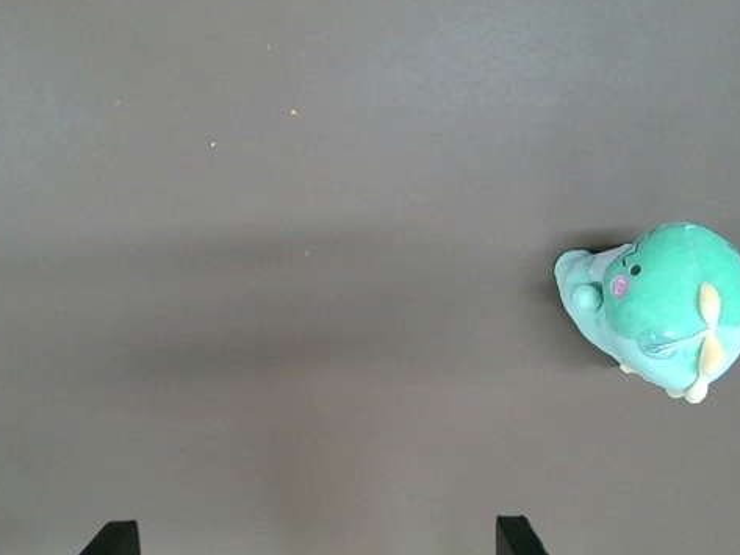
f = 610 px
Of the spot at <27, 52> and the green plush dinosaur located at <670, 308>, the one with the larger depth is the spot at <27, 52>.
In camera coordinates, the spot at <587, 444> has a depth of 632 millimeters.
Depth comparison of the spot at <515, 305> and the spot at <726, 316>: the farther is the spot at <515, 305>.
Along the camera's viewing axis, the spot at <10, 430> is 657 millimeters out.
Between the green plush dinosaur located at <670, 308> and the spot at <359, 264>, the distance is 284 millimeters.
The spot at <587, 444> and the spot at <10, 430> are 632 millimeters apart.
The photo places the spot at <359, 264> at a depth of 599 millimeters.
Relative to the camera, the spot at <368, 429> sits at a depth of 638 millimeters.
